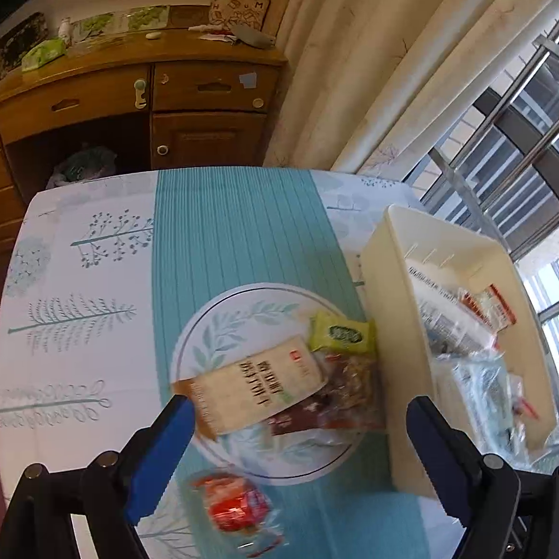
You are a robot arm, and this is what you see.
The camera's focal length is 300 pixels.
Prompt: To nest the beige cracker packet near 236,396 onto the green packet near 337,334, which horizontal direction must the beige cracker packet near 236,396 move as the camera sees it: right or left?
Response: right

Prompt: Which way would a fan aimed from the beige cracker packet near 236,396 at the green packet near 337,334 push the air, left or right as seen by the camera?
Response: right

